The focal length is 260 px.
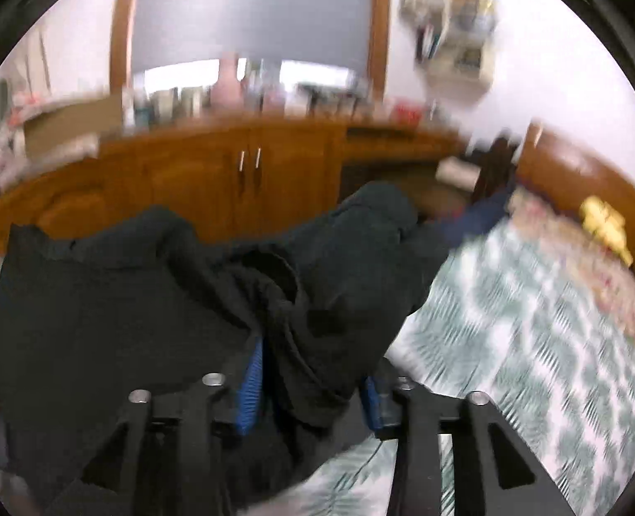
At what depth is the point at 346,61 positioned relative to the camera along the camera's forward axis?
1.172m

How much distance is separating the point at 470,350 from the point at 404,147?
1.075 m

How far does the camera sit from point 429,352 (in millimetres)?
327

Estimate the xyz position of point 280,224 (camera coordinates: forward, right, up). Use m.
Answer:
(0.945, -0.136, 0.124)

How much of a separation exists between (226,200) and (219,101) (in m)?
0.425

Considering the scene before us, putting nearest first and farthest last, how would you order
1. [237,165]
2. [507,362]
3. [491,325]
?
[507,362] → [491,325] → [237,165]

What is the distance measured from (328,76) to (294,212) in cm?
90.1

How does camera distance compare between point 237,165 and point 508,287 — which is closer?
point 508,287

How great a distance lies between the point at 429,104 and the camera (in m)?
1.580

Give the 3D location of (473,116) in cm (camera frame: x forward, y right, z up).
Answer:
(140.9, 115.7, 104.5)

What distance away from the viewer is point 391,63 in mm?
1265

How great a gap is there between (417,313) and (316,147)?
27.07 inches

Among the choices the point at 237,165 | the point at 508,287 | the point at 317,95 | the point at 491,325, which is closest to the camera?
the point at 491,325

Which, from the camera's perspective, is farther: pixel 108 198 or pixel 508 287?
pixel 108 198

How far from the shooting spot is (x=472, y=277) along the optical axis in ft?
1.545

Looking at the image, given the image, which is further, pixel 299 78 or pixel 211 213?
pixel 299 78

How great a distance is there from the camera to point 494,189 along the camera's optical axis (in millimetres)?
990

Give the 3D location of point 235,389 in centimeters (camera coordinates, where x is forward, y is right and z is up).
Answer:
(6.9, -2.5, -4.1)

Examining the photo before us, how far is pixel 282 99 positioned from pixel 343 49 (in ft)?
2.767

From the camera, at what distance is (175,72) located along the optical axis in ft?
2.468

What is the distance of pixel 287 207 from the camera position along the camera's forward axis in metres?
0.915

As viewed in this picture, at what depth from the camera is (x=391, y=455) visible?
0.664 feet

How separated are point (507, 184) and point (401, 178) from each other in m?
0.624
